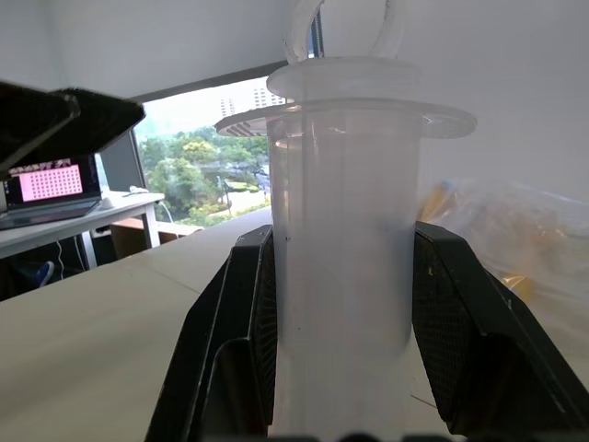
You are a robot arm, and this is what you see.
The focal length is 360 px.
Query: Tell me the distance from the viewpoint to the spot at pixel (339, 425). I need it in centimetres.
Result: 8.9 centimeters
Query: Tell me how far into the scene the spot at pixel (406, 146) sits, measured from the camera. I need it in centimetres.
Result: 8.0 centimeters
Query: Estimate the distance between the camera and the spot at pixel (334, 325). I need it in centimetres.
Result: 8.2 centimeters
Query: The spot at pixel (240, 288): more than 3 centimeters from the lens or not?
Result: yes
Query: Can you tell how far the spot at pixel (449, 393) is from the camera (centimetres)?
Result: 6.8 centimeters
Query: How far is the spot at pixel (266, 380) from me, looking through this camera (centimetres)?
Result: 7.0 centimeters
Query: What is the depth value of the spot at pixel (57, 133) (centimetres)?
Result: 14.4 centimeters
